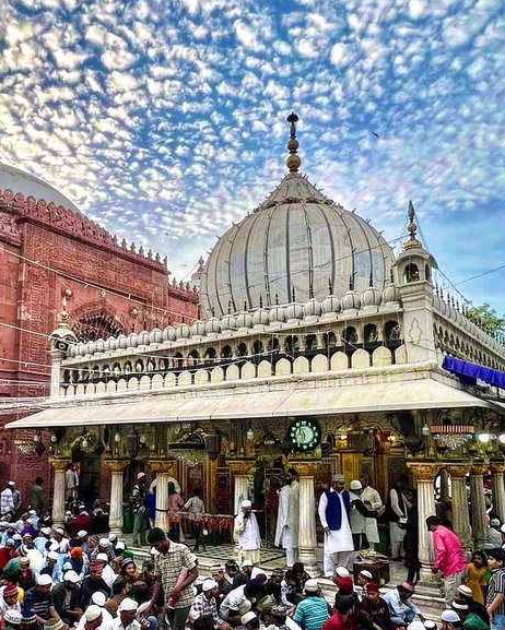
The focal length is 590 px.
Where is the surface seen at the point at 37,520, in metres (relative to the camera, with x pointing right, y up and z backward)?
(-5.29, -5.05, -13.83)

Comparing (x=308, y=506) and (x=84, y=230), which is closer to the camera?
(x=308, y=506)

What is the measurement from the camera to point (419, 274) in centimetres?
1050

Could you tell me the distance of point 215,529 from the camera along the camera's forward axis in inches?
569

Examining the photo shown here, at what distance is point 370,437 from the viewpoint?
12.2 meters

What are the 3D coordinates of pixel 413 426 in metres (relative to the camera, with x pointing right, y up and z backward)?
(2.63, -1.87, -10.08)

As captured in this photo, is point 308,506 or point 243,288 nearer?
point 308,506

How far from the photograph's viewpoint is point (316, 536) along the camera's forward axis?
12.5 metres

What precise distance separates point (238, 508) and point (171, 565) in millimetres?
3016

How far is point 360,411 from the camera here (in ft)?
31.7

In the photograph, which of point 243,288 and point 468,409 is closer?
point 468,409

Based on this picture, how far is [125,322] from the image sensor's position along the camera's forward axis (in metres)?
24.4

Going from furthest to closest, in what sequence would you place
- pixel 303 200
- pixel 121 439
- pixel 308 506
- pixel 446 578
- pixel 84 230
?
pixel 84 230 > pixel 303 200 > pixel 121 439 > pixel 308 506 > pixel 446 578

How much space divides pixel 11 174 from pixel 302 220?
14.1 metres

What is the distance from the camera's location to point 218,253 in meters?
17.3

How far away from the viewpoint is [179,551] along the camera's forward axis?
849 centimetres

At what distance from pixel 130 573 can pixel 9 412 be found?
12723 millimetres

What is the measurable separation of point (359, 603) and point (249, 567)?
229cm

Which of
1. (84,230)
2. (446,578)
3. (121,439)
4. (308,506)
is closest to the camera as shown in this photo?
(446,578)

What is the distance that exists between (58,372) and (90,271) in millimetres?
7254

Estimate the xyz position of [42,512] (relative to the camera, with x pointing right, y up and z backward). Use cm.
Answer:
(-661, -620, -1767)

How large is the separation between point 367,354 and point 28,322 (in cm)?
1363

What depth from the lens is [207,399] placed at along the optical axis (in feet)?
40.8
